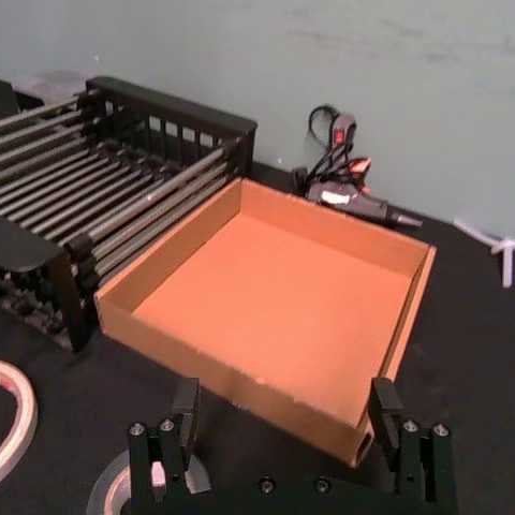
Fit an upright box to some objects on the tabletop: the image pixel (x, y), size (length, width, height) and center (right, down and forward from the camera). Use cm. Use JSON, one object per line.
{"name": "cardboard box", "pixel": [285, 308], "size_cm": [20.4, 20.2, 3.8], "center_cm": [2.0, 2.5, 33.9]}

